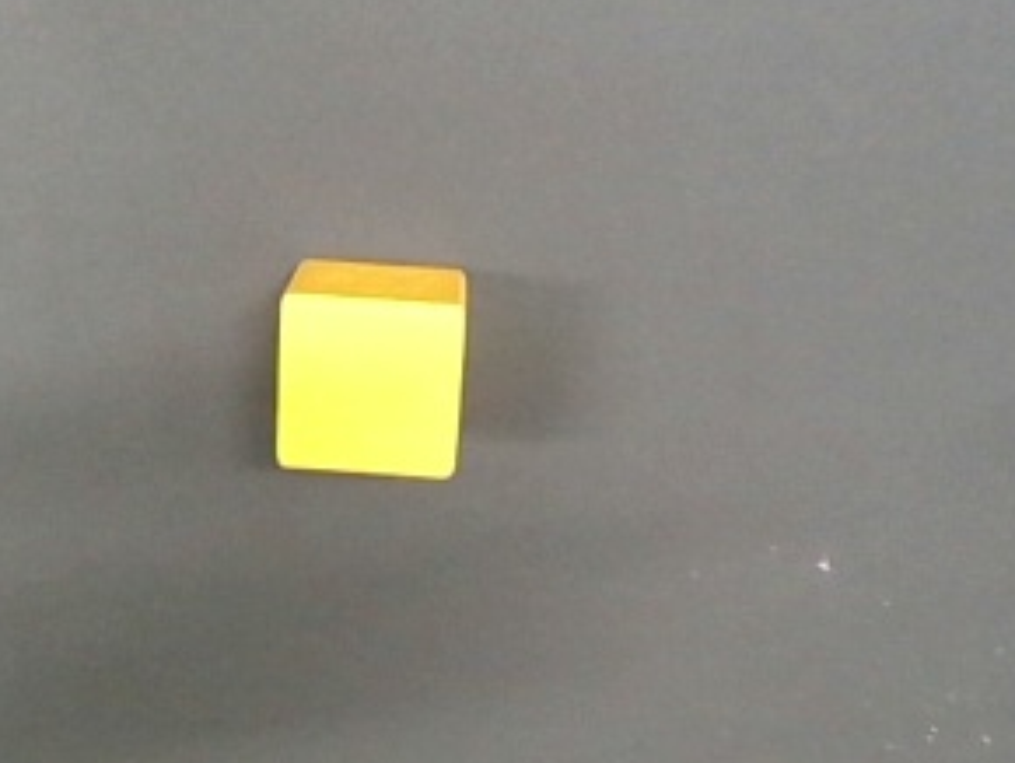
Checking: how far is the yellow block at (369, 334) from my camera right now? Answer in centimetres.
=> It's 36.6 cm away.
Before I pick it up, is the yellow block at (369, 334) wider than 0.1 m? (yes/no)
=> No.
